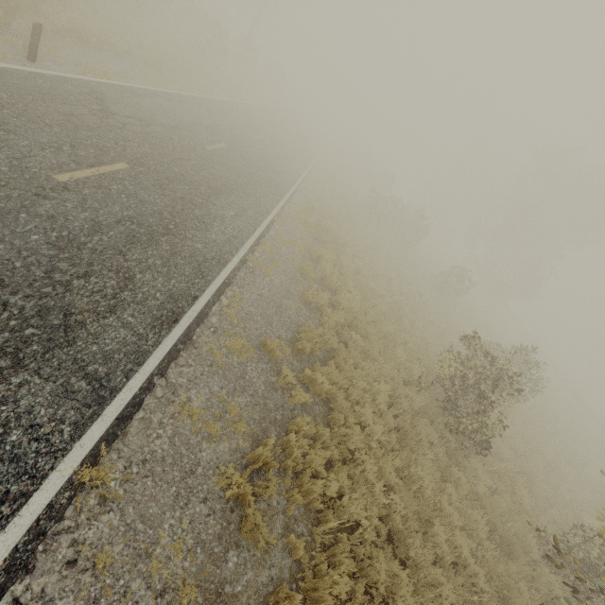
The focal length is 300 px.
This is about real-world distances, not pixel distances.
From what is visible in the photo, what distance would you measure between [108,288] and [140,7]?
76.6ft

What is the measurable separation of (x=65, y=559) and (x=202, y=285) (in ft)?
15.9

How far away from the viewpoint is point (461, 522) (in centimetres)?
738

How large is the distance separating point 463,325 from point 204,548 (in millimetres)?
21693

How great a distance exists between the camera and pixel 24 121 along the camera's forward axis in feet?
21.3

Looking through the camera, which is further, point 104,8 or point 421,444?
point 104,8

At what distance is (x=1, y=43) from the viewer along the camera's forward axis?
831 centimetres

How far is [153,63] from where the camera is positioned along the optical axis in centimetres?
1599

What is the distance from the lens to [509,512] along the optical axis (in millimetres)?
8680

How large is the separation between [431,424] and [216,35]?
105 feet

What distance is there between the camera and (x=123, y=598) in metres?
3.16

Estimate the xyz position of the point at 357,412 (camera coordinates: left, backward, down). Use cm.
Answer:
(-138, -754, 274)

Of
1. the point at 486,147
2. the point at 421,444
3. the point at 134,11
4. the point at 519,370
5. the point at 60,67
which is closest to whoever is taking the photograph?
the point at 421,444

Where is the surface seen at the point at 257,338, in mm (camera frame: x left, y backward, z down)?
(1061, -7148, 860)

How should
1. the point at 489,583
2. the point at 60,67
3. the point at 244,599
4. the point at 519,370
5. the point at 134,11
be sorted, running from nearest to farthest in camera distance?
1. the point at 244,599
2. the point at 489,583
3. the point at 60,67
4. the point at 519,370
5. the point at 134,11

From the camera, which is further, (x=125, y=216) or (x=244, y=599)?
(x=125, y=216)

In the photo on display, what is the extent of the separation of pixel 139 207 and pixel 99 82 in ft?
22.3

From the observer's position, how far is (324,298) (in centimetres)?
984

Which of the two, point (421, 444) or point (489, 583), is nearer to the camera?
point (489, 583)

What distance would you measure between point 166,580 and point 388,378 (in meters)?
7.34

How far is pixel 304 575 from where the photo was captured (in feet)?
14.8
